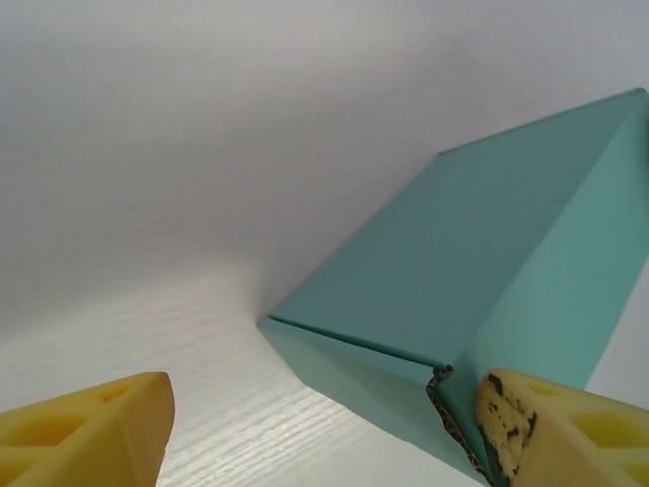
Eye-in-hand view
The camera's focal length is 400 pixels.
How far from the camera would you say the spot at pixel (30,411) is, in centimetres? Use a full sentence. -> The range from the camera to the spot at pixel (30,411) is 7.2 centimetres.
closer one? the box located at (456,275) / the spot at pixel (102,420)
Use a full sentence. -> Comparing how far the box located at (456,275) and the spot at pixel (102,420) are from the camera, the nearer is the spot at pixel (102,420).
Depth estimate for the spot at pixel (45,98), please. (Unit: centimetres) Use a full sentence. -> From the lens, the spot at pixel (45,98) is about 13.7 centimetres away.
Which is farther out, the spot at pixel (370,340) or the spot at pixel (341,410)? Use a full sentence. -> Seen from the camera, of the spot at pixel (370,340) and the spot at pixel (341,410) the further one is the spot at pixel (341,410).
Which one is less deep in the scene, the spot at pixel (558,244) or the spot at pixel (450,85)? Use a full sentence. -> Of the spot at pixel (558,244) and the spot at pixel (450,85), the one in front from the camera's view is the spot at pixel (558,244).
